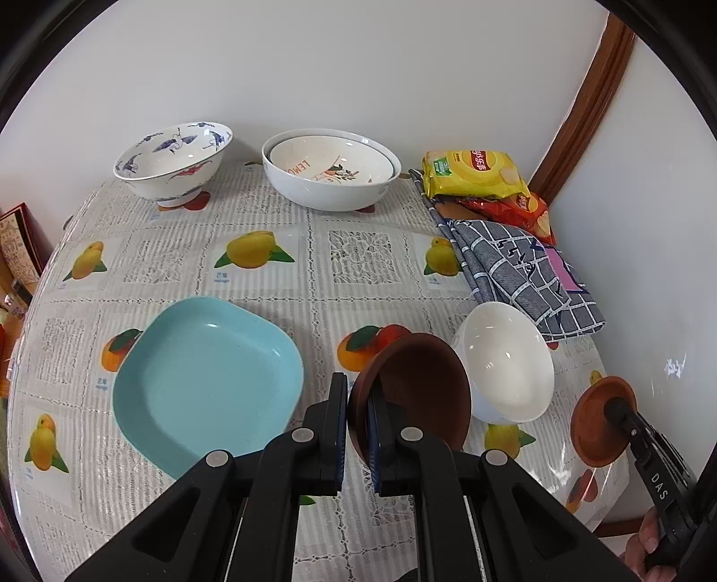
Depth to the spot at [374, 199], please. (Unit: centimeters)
Roughly 33.5 cm.
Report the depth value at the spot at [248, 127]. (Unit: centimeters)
Roughly 36.0 cm.
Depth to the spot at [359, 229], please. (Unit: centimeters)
Roughly 33.9 cm.
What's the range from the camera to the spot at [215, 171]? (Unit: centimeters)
Roughly 30.8 cm.
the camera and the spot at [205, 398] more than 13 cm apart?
Yep.
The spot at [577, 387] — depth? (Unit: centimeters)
Roughly 29.1 cm.
